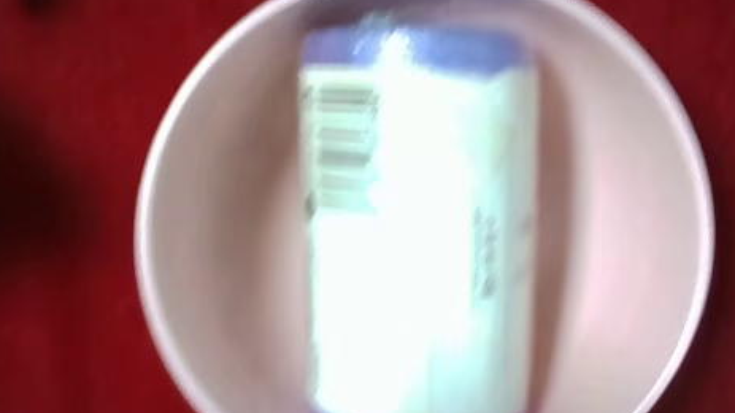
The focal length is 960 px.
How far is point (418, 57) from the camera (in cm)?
23.6
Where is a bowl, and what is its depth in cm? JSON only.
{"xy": [624, 191], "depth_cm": 28.2}
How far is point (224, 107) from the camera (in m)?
0.26
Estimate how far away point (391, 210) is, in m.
0.25
